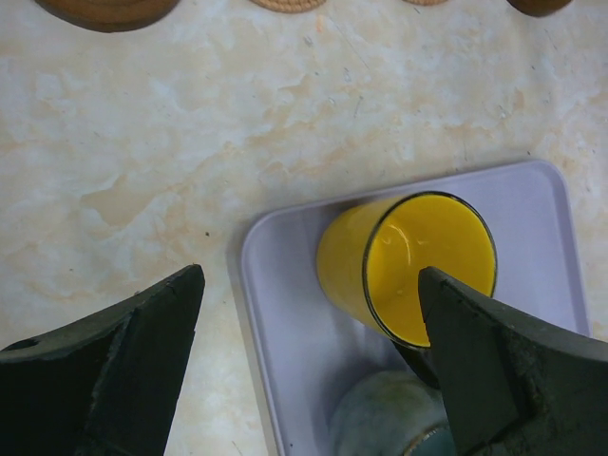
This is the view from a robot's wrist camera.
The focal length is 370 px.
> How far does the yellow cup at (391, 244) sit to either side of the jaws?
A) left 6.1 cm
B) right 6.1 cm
B)
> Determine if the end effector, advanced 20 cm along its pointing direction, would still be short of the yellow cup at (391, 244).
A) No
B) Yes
A)
